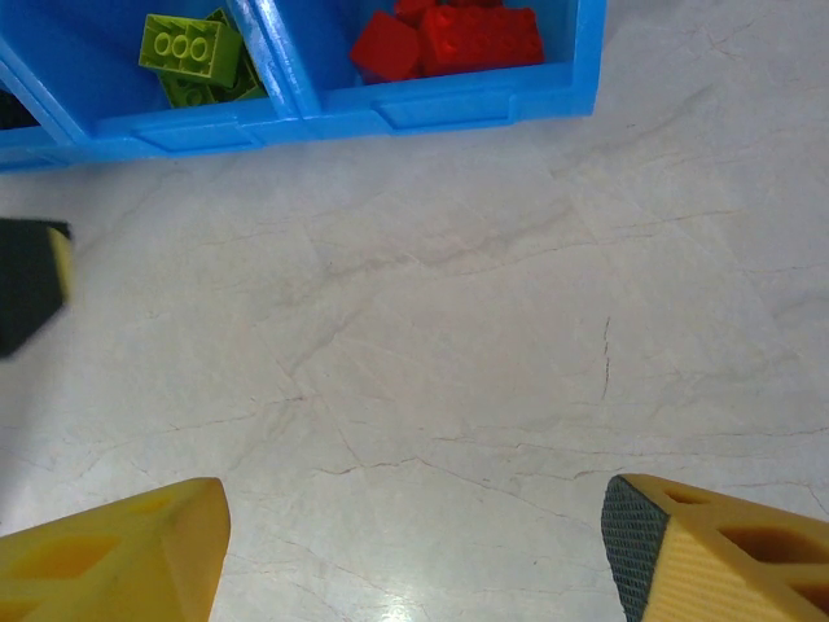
Q1. How deep is the lime green brick located at 200,51 relative to the fingertips, in the gripper's pointing direction?
A1. ~280 mm

Q2. In the camera on the hand, the red lego located at 461,39 is how much up or down from the gripper center line?
A2. up: 84 mm

Q3. Could you tell me how far to the left or right the lime green brick located at 200,51 is from the fingers?
A3. left: 131 mm

